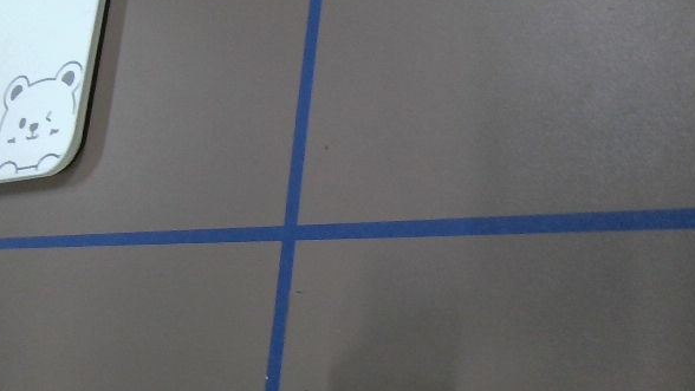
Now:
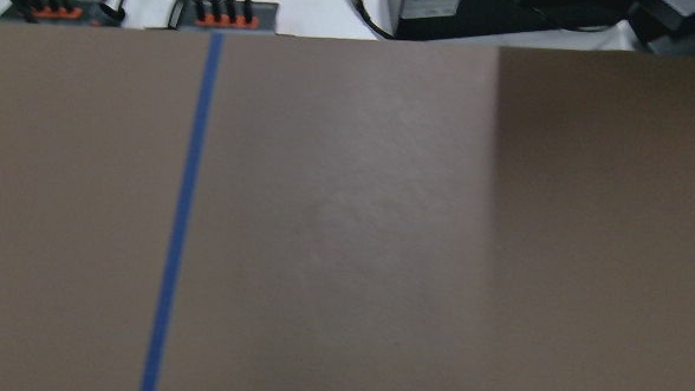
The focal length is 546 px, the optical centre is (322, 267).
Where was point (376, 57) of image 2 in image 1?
out of view
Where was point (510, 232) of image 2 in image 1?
out of view
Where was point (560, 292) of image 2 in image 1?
out of view
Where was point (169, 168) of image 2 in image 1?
out of view
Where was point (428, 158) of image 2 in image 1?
out of view
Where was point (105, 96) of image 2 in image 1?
out of view
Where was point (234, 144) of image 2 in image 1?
out of view
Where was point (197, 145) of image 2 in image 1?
out of view
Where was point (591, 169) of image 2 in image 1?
out of view
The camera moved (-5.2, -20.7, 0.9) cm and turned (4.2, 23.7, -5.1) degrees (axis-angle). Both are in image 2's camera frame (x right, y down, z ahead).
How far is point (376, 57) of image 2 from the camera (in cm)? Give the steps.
Match in image 1: out of view, so can't triangulate
Depth by eye ~ 42.6 cm
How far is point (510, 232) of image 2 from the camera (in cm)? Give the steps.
Match in image 1: out of view, so can't triangulate
Depth by eye ~ 37.9 cm
